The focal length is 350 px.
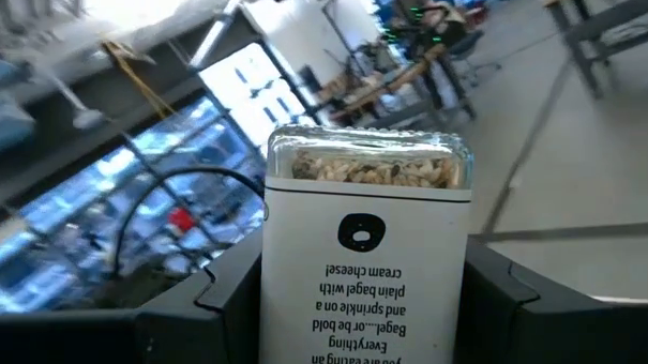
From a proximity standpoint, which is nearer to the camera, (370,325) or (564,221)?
(370,325)

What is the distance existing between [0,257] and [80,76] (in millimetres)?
2178

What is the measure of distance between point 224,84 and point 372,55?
2058 mm

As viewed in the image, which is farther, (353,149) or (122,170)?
(122,170)

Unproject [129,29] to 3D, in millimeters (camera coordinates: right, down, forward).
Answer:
(-2155, -1687, 3774)

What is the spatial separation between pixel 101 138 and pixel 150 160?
58.9 centimetres

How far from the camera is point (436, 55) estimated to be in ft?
11.350

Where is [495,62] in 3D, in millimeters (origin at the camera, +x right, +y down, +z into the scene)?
(2253, -1571, 4563)

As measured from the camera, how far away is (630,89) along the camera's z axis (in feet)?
7.885

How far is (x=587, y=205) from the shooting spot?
1802 millimetres

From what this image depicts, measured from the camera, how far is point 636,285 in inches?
52.12

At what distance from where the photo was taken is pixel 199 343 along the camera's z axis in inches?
2.02

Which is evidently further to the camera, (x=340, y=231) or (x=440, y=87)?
(x=440, y=87)

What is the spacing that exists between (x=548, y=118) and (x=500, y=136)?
38.0 cm

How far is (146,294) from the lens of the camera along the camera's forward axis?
24.2cm

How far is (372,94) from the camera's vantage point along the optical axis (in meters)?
3.563

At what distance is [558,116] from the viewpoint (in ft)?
8.879
